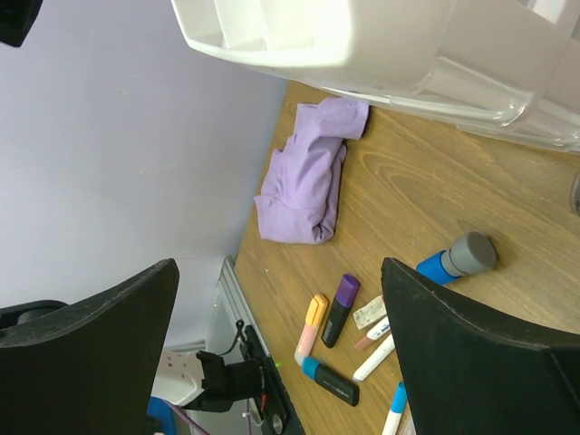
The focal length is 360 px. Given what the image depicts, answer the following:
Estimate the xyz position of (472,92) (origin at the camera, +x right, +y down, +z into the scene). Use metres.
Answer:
(0.069, -0.048, 0.134)

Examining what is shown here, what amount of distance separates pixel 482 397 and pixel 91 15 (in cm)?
62.4

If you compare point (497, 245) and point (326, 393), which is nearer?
point (497, 245)

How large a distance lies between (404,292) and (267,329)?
1.836 feet

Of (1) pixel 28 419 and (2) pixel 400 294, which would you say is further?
(2) pixel 400 294

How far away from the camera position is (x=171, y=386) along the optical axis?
51.4cm

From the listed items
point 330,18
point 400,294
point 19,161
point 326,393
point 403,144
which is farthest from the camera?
point 19,161

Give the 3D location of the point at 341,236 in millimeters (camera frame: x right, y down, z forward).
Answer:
(64, 23, 470)

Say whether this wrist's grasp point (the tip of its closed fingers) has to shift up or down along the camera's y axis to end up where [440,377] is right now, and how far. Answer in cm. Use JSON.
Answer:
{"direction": "down", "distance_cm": 2.1}

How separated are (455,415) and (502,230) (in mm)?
247

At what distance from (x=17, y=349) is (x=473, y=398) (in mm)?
89

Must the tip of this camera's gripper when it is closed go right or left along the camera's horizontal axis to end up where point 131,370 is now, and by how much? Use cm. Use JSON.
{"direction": "left", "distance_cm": 4.2}

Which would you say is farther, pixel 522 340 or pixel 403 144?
pixel 403 144

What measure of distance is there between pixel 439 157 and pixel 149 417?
1995 millimetres

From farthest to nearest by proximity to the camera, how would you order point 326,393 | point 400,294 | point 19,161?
1. point 19,161
2. point 326,393
3. point 400,294

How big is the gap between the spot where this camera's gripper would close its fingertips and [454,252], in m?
0.20

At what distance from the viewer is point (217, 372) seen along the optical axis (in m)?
0.58

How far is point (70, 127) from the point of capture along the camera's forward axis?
56.1 cm

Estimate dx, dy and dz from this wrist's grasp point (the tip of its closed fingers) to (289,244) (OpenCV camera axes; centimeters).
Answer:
(0.1, 2.1, 43.7)

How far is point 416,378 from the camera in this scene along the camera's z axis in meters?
0.11

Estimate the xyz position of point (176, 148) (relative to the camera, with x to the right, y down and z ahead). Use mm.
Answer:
(-212, -130, 648)

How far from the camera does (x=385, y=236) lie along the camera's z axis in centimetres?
39.9

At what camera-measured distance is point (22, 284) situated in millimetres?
672

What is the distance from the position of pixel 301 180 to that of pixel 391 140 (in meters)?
0.14

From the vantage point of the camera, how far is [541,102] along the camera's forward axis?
151mm

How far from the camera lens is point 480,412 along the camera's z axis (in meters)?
0.07

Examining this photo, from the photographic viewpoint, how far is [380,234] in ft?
1.34
